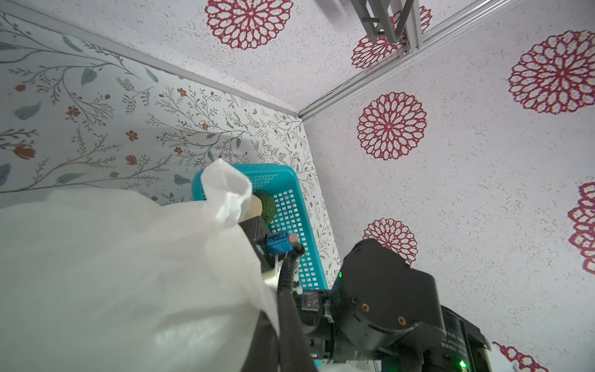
Operator: Camera-to-spot at pixel x=184, y=58 range? Answer in cm. Use a full sentence.
Robot: The spot at pixel x=184, y=58 appears at a camera distance of 44.9 centimetres.
Operator: Camera-to-spot at pixel x=262, y=158 range? Answer in cm. Use a full sentence.
Robot: The spot at pixel x=262, y=158 appears at a camera distance of 56.0 centimetres.
Operator: Camera-to-spot at pixel x=204, y=75 range? Answer in cm. Use a full sentence.
Robot: The spot at pixel x=204, y=75 appears at a camera distance of 50.0 centimetres.
Operator: Camera-to-spot at pixel x=40, y=91 range? Answer in cm. Use a full sentence.
Robot: The spot at pixel x=40, y=91 appears at a camera distance of 26.4 centimetres.
Operator: Camera-to-spot at pixel x=303, y=65 range? Answer in cm. Use a full sentence.
Robot: The spot at pixel x=303, y=65 appears at a camera distance of 59.6 centimetres.
Operator: Camera-to-spot at pixel x=269, y=141 range? Answer in cm. Use a full sentence.
Robot: The spot at pixel x=269, y=141 appears at a camera distance of 60.2 centimetres.
